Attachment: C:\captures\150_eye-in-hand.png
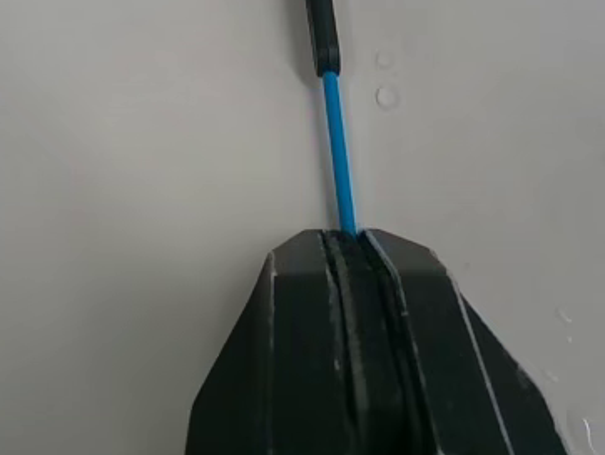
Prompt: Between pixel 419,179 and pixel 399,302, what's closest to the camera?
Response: pixel 399,302

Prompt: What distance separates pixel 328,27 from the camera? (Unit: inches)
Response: approximately 4.1 inches

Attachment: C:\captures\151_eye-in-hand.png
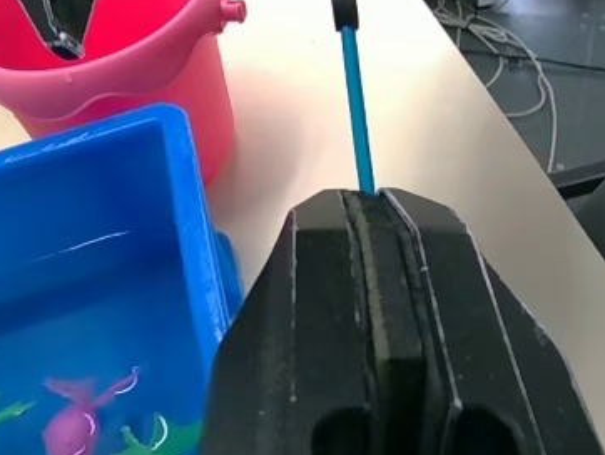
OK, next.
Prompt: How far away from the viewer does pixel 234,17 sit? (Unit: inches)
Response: approximately 10.6 inches

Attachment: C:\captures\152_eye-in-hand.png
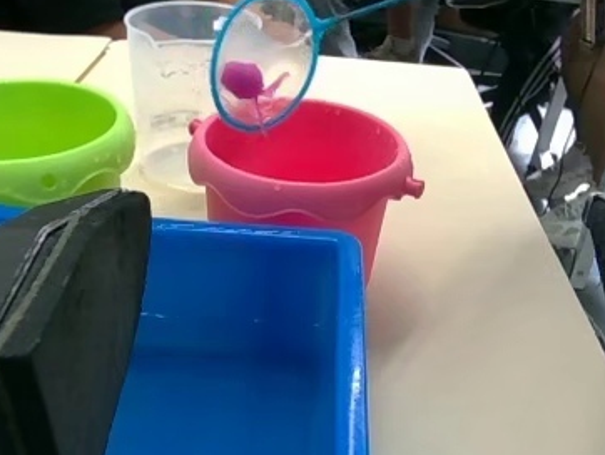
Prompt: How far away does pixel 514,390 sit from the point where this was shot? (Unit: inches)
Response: approximately 12.2 inches

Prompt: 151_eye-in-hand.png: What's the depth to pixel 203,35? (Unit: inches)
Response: approximately 10.2 inches

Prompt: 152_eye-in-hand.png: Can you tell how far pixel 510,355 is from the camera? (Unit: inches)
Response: approximately 13.1 inches

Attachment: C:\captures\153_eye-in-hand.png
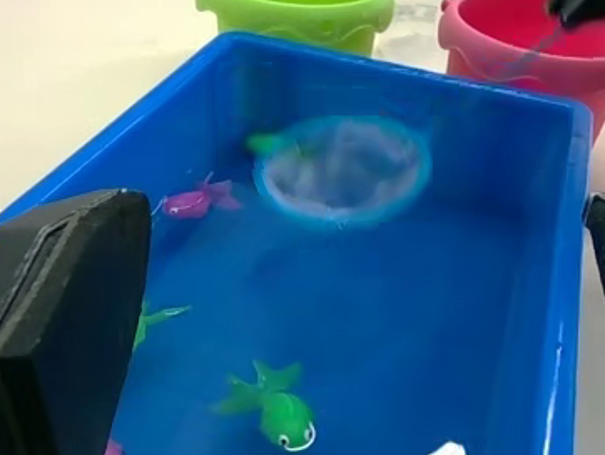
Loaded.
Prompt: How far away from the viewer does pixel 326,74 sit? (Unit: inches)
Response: approximately 13.1 inches

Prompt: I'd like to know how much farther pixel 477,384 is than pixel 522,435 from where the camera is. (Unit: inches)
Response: approximately 2.8 inches

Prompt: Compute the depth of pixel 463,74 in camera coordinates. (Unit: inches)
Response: approximately 13.6 inches

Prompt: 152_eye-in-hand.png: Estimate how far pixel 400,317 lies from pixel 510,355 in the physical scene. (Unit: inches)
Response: approximately 2.4 inches

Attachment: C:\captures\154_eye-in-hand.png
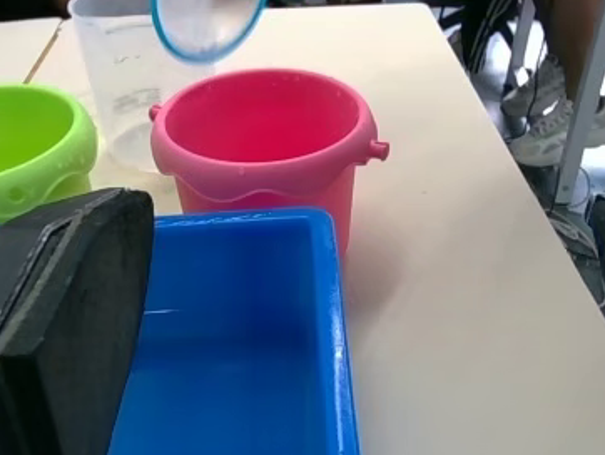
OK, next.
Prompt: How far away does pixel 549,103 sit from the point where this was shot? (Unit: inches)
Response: approximately 60.0 inches

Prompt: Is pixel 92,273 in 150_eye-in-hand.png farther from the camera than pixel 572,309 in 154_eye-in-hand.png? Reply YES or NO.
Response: NO

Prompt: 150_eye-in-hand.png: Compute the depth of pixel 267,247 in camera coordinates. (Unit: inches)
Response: approximately 3.9 inches

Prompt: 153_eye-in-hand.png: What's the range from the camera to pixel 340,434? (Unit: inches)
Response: approximately 9.0 inches

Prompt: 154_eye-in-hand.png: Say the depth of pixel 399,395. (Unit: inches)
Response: approximately 11.5 inches

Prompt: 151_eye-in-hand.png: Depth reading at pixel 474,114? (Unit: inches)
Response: approximately 12.5 inches

